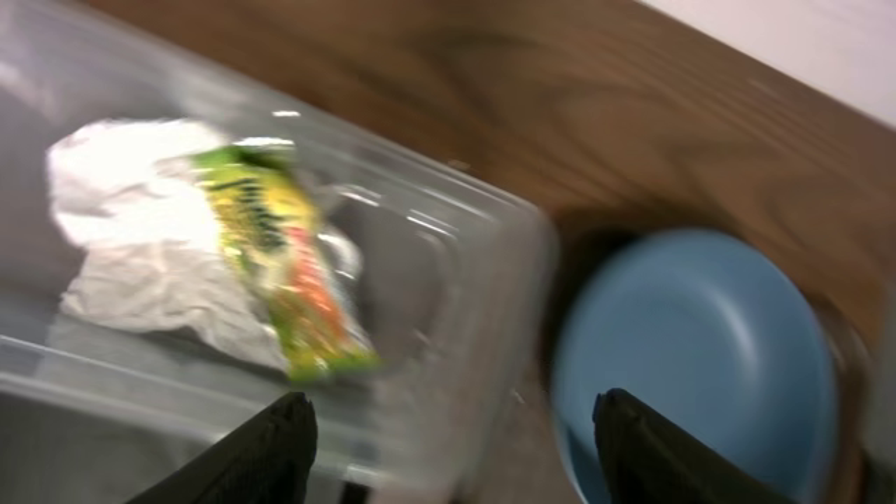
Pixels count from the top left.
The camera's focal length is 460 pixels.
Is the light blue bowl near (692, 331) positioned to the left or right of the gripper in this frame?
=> Right
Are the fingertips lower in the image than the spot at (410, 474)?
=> No
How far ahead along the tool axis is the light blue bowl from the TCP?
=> 207 millimeters
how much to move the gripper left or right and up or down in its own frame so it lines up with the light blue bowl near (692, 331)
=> Right 179 millimeters / down 128 millimeters
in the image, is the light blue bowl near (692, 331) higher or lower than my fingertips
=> Higher
